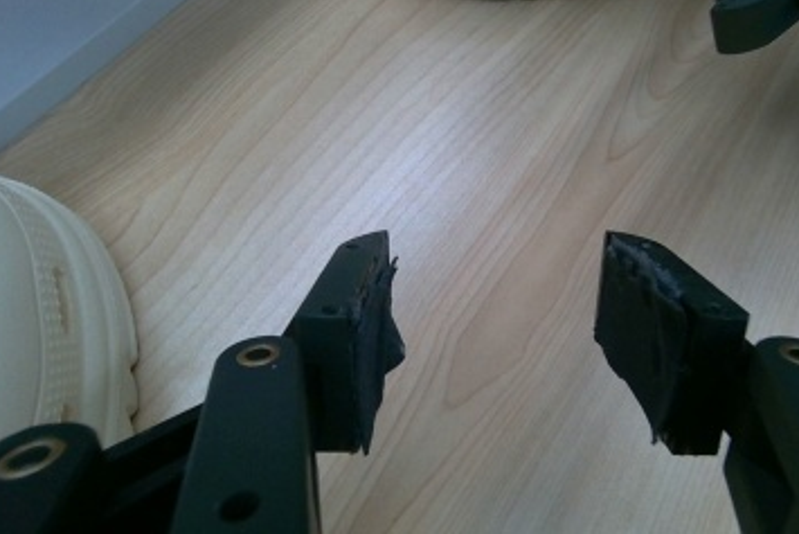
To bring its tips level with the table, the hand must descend 0.07 m.
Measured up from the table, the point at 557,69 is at 0.00 m.
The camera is 0.17 m above the table.
